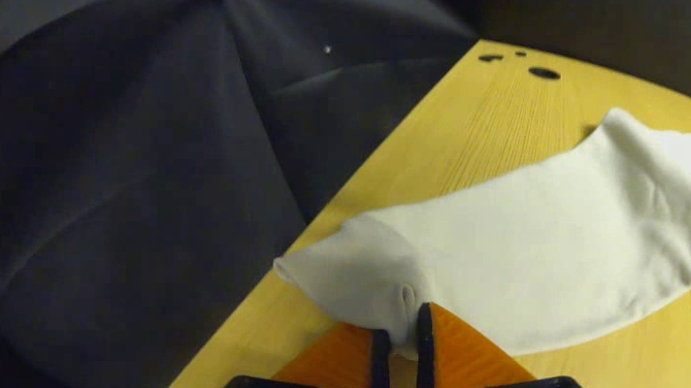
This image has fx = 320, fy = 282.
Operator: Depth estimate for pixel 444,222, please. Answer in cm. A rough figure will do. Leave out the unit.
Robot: 20
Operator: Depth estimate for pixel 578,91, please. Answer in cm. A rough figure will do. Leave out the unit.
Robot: 33
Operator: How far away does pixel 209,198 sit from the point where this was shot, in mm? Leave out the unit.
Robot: 519
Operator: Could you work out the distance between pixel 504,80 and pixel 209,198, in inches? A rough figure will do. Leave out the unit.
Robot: 21
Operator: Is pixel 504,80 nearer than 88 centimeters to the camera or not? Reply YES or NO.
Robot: YES.
